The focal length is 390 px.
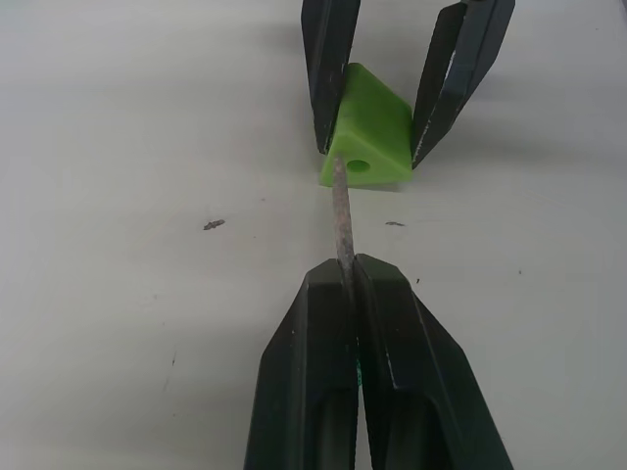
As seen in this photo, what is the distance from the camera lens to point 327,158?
13.5cm

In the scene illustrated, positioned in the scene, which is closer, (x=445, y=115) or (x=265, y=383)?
(x=265, y=383)

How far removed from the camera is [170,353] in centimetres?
12.2

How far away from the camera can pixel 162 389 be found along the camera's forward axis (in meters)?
0.117

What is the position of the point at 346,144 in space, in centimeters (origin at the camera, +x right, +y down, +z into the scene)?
(1.1, -2.9, 12.6)

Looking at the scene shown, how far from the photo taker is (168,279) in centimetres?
13.3

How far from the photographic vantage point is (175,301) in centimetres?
12.9

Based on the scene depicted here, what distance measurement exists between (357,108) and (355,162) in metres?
0.020

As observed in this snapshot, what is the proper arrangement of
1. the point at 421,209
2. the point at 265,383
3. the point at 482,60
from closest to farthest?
1. the point at 265,383
2. the point at 482,60
3. the point at 421,209

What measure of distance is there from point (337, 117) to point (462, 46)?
42 millimetres

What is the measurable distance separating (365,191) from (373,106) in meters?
0.033

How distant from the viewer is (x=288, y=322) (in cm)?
7.3

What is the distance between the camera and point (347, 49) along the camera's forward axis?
113 millimetres

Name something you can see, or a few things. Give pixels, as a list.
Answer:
- lace [342, 220]

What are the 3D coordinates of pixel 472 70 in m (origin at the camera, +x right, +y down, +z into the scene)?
(0.044, -0.045, 0.106)

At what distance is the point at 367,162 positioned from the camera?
0.431ft

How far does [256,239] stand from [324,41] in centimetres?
6.8
